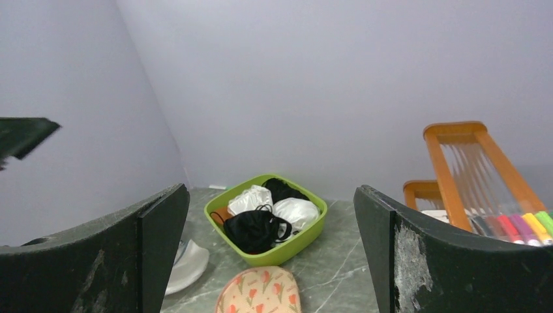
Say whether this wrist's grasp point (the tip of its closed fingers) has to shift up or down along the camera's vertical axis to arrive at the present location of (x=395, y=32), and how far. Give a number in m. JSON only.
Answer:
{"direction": "up", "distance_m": 0.296}

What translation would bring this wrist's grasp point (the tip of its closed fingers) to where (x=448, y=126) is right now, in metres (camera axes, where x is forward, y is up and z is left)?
(0.398, 0.075, -0.331)

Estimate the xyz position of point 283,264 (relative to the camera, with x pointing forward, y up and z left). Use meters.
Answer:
(0.728, -0.281, -0.004)

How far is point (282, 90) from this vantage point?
0.837 metres

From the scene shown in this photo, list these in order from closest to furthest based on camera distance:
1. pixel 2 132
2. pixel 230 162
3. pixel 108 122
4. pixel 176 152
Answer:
pixel 2 132, pixel 108 122, pixel 230 162, pixel 176 152

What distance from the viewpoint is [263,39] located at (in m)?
0.785

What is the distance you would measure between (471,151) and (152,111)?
101.1 centimetres

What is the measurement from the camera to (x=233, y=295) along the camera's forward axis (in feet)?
2.067

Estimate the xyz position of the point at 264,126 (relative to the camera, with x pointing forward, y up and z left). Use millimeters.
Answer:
(928, 93, 56)

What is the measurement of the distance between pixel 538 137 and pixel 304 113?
55.4 centimetres

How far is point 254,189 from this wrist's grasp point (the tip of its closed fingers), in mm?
757

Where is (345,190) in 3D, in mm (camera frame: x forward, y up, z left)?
(898, -111, -204)

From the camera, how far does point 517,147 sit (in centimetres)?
63.9

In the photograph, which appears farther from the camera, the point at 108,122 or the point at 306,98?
the point at 108,122

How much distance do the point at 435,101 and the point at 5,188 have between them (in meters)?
1.067

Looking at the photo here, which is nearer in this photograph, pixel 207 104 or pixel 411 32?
pixel 411 32

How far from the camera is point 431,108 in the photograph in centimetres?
68.1

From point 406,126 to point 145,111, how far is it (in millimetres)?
884

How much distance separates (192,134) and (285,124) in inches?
16.46

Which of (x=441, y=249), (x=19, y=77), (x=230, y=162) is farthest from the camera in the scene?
(x=230, y=162)

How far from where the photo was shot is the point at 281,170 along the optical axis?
982 millimetres

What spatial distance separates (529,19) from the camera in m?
0.532

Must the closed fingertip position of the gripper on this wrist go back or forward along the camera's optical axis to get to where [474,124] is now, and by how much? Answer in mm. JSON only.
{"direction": "forward", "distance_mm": 384}

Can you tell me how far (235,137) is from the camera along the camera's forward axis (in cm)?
100.8

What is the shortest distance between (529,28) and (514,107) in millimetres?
160

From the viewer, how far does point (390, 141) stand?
765 mm

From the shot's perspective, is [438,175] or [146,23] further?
[146,23]
